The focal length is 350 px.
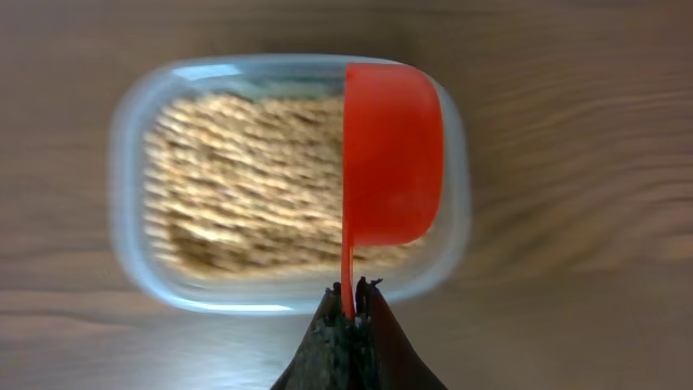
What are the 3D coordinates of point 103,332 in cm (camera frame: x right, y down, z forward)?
(-15.2, 8.6, 21.7)

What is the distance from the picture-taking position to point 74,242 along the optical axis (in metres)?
0.218

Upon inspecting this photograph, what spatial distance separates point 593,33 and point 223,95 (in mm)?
270

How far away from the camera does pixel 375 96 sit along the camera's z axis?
3.93 inches

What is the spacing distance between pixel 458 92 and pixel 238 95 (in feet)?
0.505

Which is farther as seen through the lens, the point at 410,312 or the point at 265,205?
the point at 410,312

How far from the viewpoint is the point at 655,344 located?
254 millimetres

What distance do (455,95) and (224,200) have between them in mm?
172

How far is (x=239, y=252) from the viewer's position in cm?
18.3

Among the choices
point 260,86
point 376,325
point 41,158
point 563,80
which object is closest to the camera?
point 376,325

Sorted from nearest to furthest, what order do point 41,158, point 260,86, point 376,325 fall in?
point 376,325, point 260,86, point 41,158

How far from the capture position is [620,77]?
26.2 centimetres

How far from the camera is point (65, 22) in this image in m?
0.223

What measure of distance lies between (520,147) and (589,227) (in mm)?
77

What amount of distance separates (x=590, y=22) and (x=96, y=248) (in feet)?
1.244

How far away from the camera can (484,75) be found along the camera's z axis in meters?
0.251

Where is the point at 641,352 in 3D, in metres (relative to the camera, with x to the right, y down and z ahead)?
(0.211, 0.113, 0.253)

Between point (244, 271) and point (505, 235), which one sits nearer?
point (244, 271)

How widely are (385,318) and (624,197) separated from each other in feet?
0.886

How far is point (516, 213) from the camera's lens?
24.9cm

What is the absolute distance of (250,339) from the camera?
0.226 meters

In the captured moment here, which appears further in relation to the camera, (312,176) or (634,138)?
(634,138)

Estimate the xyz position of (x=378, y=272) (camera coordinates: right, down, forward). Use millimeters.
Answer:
(17, 40, 183)
